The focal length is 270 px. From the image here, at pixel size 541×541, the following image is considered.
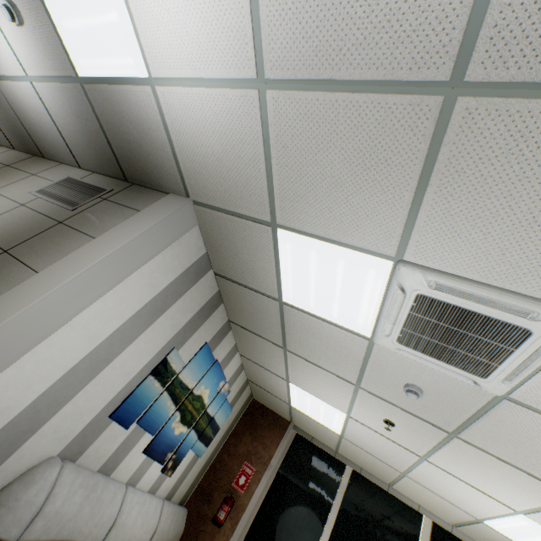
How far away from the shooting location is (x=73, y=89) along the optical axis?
8.53 ft

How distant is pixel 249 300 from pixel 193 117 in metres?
2.03

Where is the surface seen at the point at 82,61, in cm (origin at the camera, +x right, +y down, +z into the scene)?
(-160, -178, 230)

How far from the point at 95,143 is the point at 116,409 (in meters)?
2.87

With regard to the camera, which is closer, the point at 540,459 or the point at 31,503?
the point at 31,503

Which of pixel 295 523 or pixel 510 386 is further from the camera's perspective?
pixel 295 523

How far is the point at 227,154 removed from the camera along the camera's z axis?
208 centimetres

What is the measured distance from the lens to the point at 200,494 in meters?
4.99

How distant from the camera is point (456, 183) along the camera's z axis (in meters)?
1.38

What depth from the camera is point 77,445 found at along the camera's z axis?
2516 millimetres

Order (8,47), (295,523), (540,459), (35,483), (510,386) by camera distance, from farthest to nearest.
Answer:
(295,523) > (8,47) > (540,459) > (35,483) > (510,386)

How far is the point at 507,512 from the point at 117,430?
15.1 feet

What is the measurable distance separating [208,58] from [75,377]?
8.60 ft

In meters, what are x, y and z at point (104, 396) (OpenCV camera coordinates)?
(-1.60, 1.22, 2.60)

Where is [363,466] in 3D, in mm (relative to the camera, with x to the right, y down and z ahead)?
(1710, 3583, 4953)

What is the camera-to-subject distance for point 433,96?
122 cm

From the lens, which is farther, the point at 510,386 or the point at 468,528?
the point at 468,528

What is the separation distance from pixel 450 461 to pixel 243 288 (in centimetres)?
316

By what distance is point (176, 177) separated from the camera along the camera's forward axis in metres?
2.60

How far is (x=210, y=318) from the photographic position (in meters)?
3.69

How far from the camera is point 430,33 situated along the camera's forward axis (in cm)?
110

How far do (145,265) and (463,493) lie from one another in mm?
4774

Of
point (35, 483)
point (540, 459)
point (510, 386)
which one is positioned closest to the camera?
point (510, 386)
